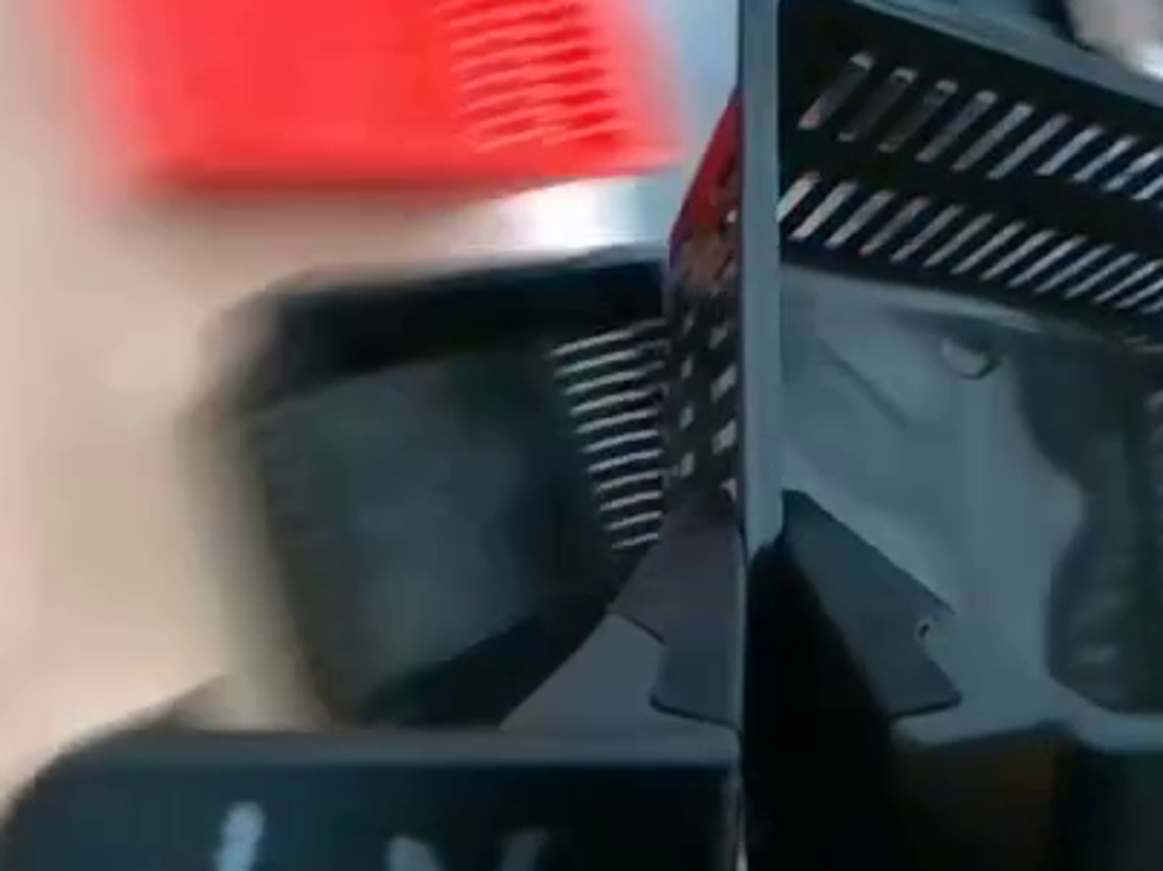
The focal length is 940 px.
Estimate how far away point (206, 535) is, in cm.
37.5
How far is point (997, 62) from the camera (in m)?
0.151
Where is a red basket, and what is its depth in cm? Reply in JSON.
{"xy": [367, 30], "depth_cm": 47.7}
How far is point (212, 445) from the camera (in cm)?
38.4
